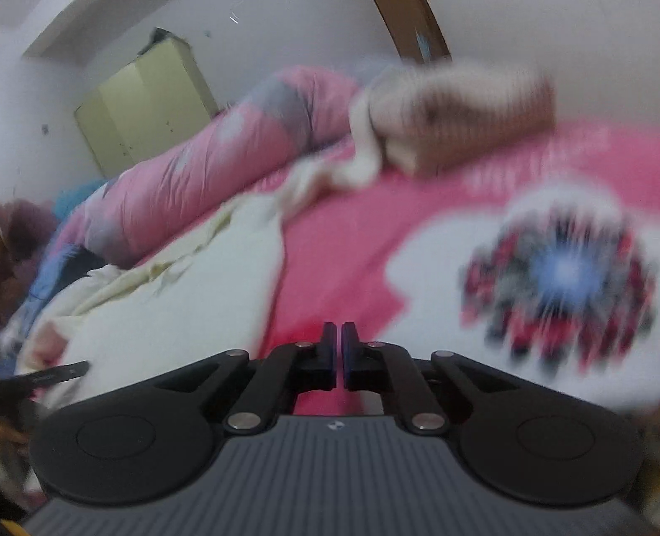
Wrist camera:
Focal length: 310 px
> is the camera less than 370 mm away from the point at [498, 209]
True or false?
true
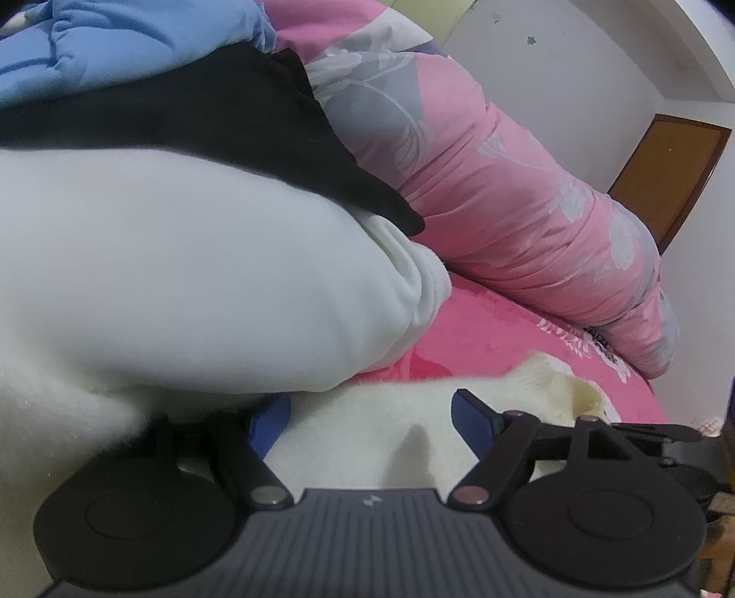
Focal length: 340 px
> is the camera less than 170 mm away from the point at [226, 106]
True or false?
true
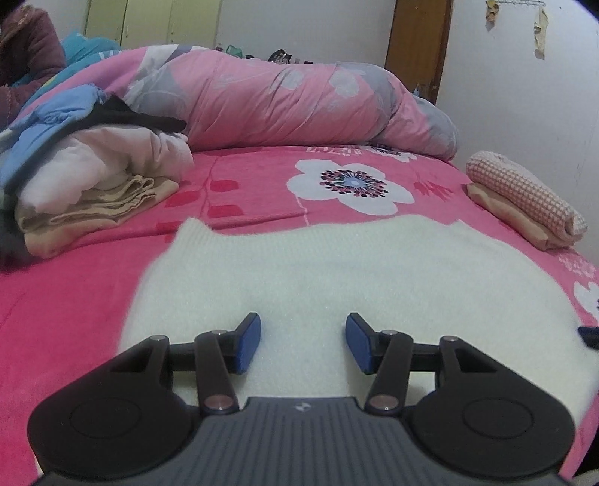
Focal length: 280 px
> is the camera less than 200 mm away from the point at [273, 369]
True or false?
true
